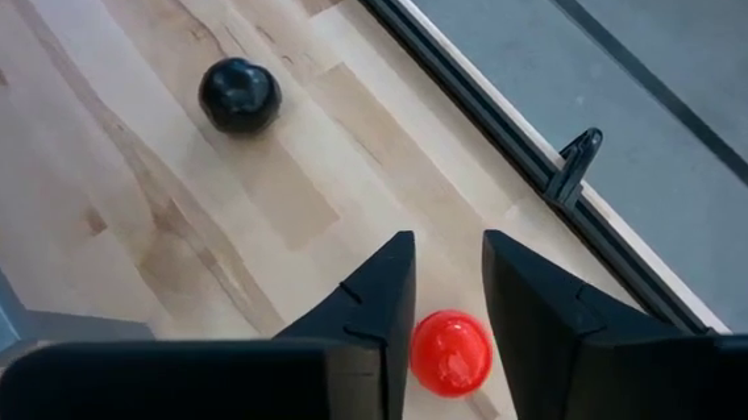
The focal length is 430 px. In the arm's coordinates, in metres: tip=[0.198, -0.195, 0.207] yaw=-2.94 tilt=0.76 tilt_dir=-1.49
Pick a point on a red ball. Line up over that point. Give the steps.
Red ball: at (452, 353)
Going straight down, the gripper lands at: (396, 322)
Gap right in the picture ≈ 0.033 m
Gap up in the picture ≈ -0.021 m
Picture right, in the arm's axes = (cos(yaw), sin(yaw)) = (cos(-2.94), sin(-2.94)) = (-0.980, -0.200)
Picture up, in the arm's axes = (-sin(yaw), cos(yaw)) = (0.200, -0.980)
Move = gap right × picture right + gap up × picture up = 0.033 × (-0.980, -0.200) + (-0.021) × (0.200, -0.980) = (-0.037, 0.014) m
Goal = tip + move = (0.198, -0.195) + (-0.037, 0.014) = (0.161, -0.181) m
Length of the move = √((-0.037)² + 0.014²) = 0.040 m
Lined up before moving (within 0.02 m)? 0.040 ≥ 0.02, so no
